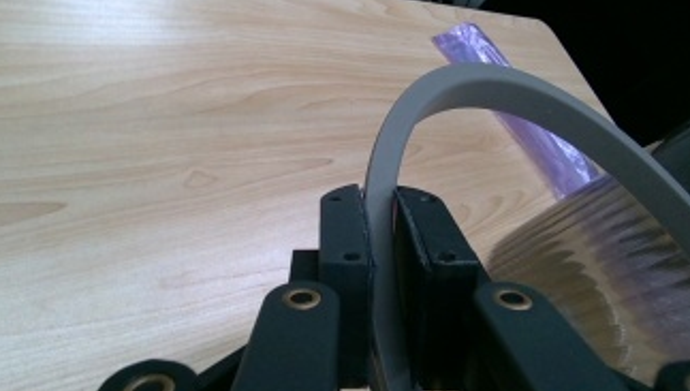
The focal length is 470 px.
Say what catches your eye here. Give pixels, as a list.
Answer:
- grey ring (483, 118)

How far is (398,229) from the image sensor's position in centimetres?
9.8

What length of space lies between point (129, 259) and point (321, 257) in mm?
192

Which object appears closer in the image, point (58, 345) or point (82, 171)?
point (58, 345)

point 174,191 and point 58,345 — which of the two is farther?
point 174,191

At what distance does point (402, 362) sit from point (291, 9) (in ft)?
1.24

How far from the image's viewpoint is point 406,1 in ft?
1.70

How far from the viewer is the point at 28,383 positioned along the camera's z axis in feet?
0.63

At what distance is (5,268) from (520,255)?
317 millimetres

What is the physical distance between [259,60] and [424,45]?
206 millimetres

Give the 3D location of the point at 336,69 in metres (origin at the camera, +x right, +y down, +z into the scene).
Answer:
(-0.007, -0.108, 0.398)

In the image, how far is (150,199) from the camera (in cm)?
25.8

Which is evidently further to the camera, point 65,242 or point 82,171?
point 82,171

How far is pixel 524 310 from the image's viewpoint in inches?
2.70

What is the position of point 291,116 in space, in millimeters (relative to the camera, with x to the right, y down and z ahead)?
(-39, -59, 344)

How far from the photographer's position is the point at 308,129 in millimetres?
347

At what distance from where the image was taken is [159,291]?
238mm

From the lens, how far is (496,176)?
441mm
